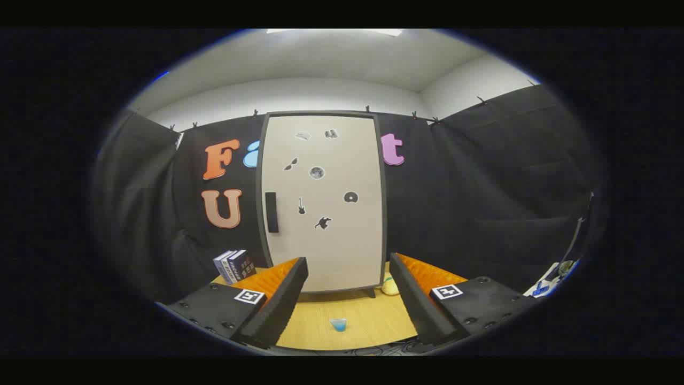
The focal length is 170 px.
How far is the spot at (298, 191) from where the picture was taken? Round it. Approximately 49 cm.
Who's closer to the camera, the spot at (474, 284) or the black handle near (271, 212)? The spot at (474, 284).
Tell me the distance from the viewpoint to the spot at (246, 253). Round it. Approximately 72 cm.
